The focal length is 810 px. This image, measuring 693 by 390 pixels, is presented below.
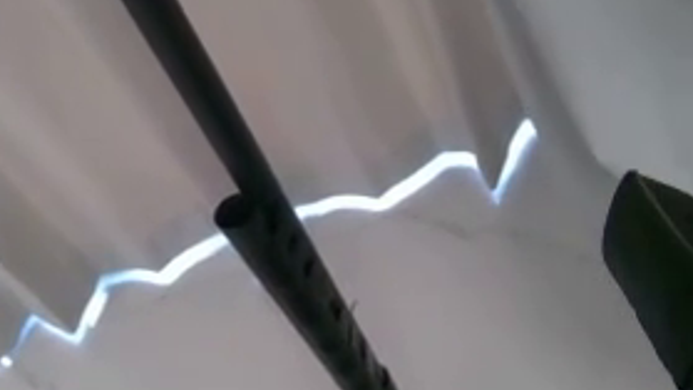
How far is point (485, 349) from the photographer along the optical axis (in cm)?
114.8

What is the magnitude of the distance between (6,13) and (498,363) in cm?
79.8

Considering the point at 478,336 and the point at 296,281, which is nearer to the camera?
the point at 296,281

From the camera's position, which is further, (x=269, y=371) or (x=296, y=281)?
(x=269, y=371)

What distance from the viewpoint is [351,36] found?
44.66 inches

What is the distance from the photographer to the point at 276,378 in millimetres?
1228

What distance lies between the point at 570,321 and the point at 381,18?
0.48 meters

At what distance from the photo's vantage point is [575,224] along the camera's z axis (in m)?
1.23

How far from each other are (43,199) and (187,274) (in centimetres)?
30.2

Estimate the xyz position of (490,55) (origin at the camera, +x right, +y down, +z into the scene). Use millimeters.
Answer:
(203, -199, 1210)

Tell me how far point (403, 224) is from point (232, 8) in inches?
18.31

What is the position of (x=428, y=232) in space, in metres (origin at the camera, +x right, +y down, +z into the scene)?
(0.125, 0.061, 1.303)

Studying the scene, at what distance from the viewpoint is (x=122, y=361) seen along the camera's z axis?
1.34 metres

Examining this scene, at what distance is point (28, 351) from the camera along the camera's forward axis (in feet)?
4.66

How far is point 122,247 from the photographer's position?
134.6cm

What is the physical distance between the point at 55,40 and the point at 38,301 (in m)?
0.52

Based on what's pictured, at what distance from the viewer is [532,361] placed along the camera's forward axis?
1115 millimetres

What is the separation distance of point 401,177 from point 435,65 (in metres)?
0.21

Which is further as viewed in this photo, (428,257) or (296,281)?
(428,257)

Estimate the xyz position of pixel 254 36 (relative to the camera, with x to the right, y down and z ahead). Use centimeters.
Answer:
(-12.7, -21.5, 110.0)

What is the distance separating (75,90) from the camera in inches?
42.83
